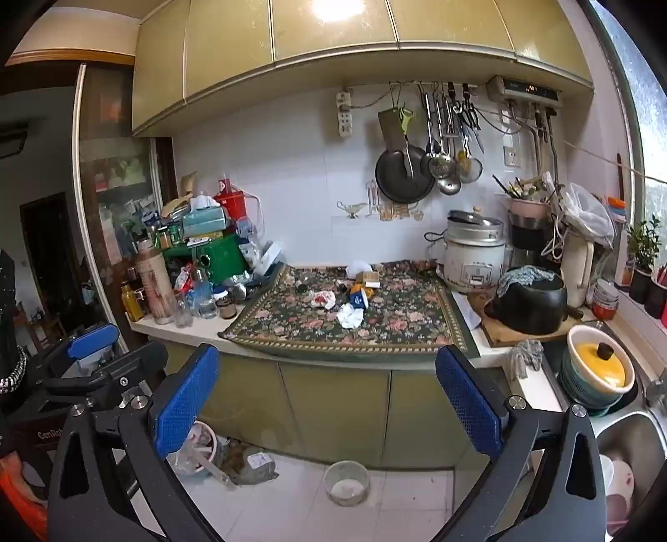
The distance between the lens and pixel (346, 233) is 112.2 cm.
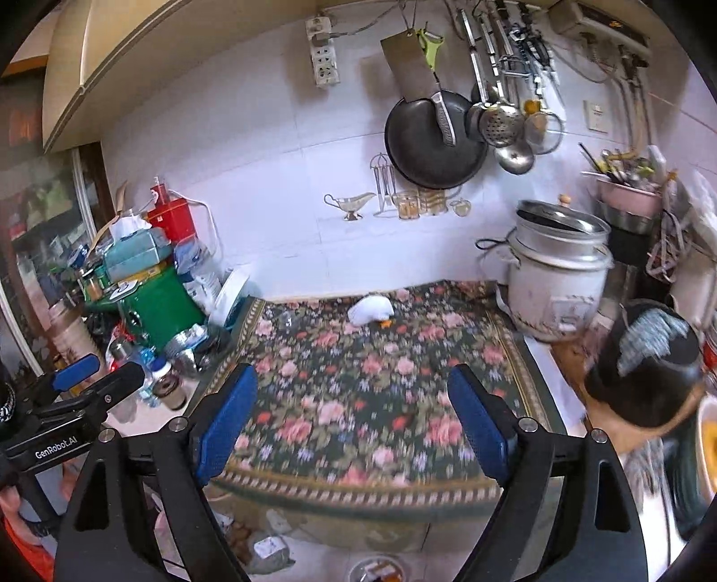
The distance between the lens and pixel (536, 398) is 39.4 cm.
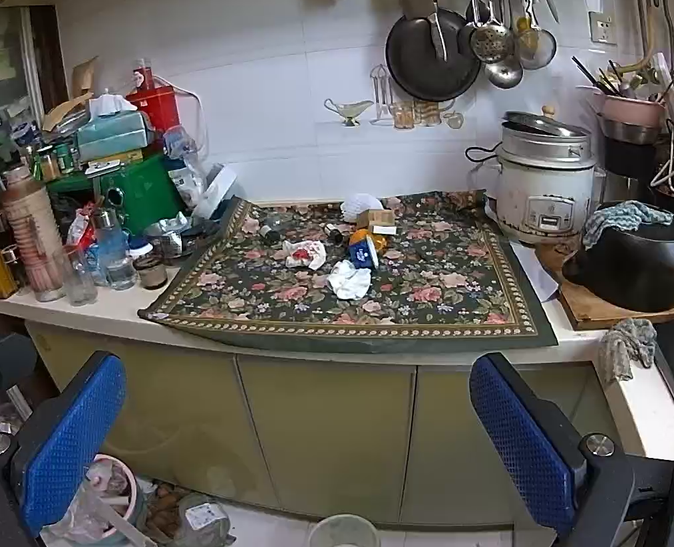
The distance between the lens and pixel (549, 286) is 70.5 cm.
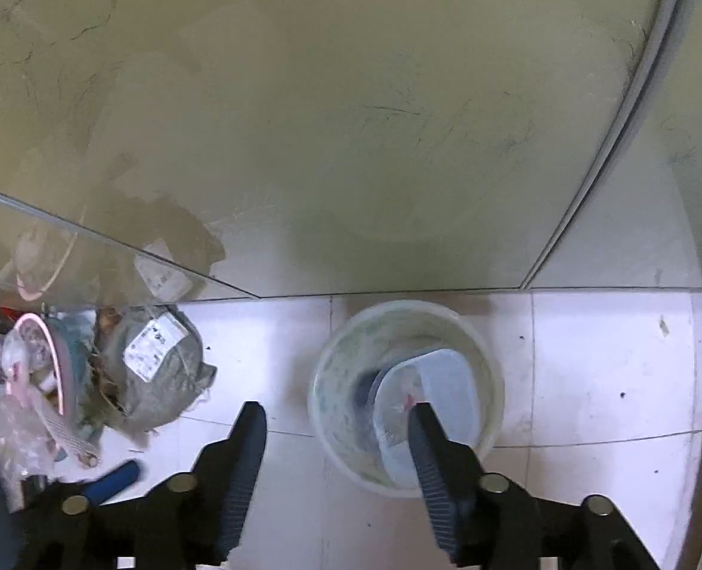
The distance between the lens and pixel (180, 75) is 10.1 cm.
